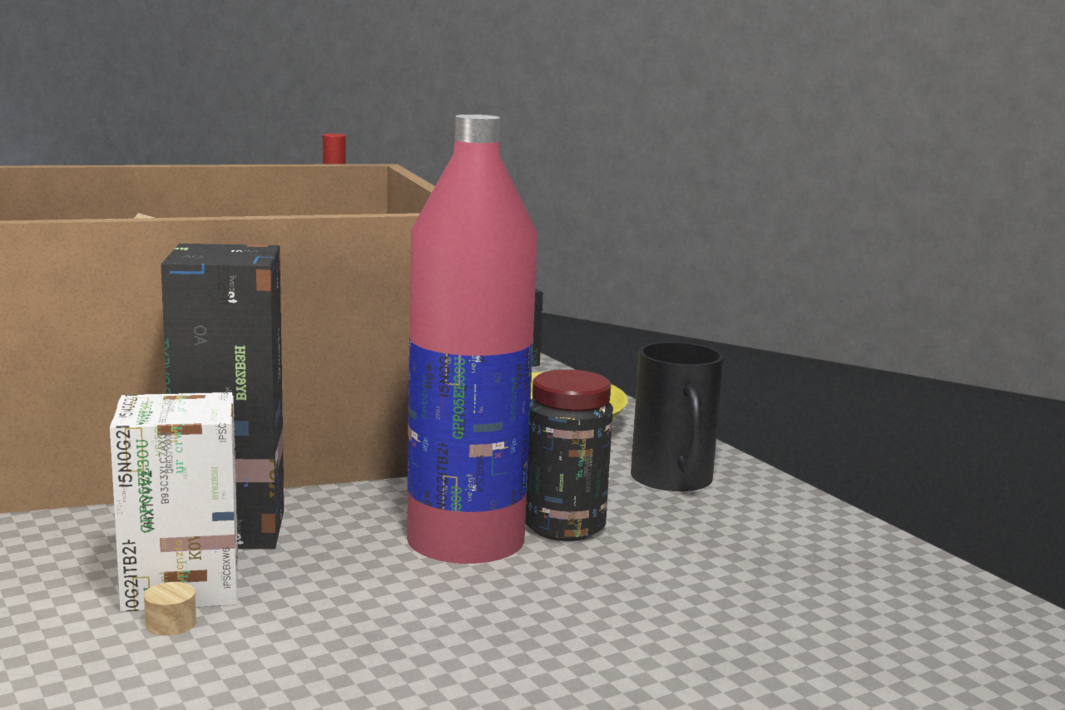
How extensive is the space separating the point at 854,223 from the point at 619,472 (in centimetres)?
299.4

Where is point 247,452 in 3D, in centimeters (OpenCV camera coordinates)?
(-20.0, 6.9, 87.2)

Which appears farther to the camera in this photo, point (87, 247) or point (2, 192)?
point (2, 192)

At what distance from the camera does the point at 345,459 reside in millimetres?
1013

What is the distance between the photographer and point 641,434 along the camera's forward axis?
1037mm

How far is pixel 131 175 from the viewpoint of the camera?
1.171m

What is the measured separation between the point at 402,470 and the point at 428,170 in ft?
11.885

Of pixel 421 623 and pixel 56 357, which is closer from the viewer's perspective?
pixel 421 623

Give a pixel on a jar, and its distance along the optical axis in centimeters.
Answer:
[568, 455], 90.3 centimeters

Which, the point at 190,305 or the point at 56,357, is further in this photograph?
the point at 56,357

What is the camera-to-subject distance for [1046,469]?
3.127m

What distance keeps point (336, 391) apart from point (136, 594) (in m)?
0.254

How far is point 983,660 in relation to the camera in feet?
2.567

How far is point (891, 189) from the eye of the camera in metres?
3.791

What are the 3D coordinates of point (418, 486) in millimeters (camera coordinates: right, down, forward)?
(-82, 94, 886)

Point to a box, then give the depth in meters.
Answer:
(235, 358), 0.852 meters

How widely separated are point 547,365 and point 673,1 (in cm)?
288.3

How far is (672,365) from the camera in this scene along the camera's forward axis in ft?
3.292

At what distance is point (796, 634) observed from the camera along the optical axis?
0.805 m
